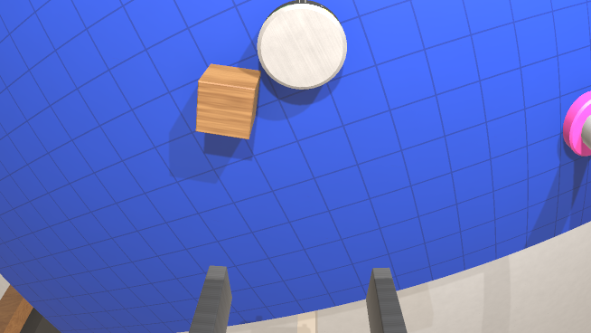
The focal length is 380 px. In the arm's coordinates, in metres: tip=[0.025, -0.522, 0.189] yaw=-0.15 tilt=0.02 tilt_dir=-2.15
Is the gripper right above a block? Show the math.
Block: at (227, 100)
Spot straight below the gripper: (304, 58)
Gap right in the picture ≈ -0.072 m
Gap up in the picture ≈ -0.036 m
Picture right, in the arm's axes = (cos(yaw), sin(yaw)) = (cos(-0.15), sin(-0.15)) = (0.989, -0.149)
Picture up, in the arm's axes = (-sin(yaw), cos(yaw)) = (0.149, 0.989)
Move = gap right × picture right + gap up × picture up = -0.072 × (0.989, -0.149) + (-0.036) × (0.149, 0.989) = (-0.077, -0.025) m
New position = tip + move = (0.025, -0.522) + (-0.077, -0.025) = (-0.052, -0.547) m
Distance to move = √((-0.077)² + (-0.025)²) = 0.081 m
Lined up (within 0.02 m)? 0.081 ≥ 0.02, so no
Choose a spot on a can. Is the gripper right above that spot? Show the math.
Can: at (302, 44)
Spot straight below the gripper: (304, 58)
Gap right in the picture ≈ -0.002 m
Gap up in the picture ≈ 0.013 m
Picture right, in the arm's axes = (cos(yaw), sin(yaw)) = (cos(-0.15), sin(-0.15)) = (0.989, -0.149)
Picture up, in the arm's axes = (-sin(yaw), cos(yaw)) = (0.149, 0.989)
Move = gap right × picture right + gap up × picture up = -0.002 × (0.989, -0.149) + 0.013 × (0.149, 0.989) = (0.000, 0.013) m
New position = tip + move = (0.025, -0.522) + (0.000, 0.013) = (0.025, -0.509) m
Distance to move = √(0.000² + 0.013²) = 0.013 m
Lined up (within 0.02 m)? 0.013 < 0.02, so yes
